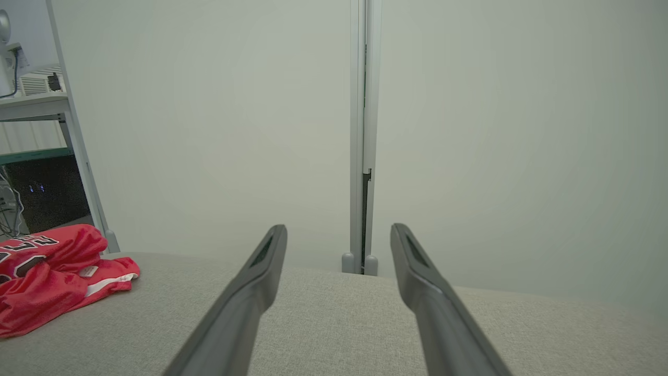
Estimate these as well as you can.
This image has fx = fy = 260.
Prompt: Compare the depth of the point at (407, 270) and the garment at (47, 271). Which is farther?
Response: The garment at (47, 271).

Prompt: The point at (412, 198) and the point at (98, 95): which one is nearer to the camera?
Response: The point at (412, 198).

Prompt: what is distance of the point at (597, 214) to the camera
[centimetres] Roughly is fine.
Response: 59 centimeters.

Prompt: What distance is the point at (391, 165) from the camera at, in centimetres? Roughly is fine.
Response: 68 centimeters.

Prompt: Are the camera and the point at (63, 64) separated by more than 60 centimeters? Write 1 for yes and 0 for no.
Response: 1

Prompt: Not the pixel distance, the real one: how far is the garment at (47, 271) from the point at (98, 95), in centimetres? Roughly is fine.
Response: 72 centimeters.

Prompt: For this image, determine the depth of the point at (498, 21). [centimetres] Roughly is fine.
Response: 54 centimeters.

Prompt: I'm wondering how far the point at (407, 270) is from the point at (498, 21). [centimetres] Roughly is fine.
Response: 68 centimeters.

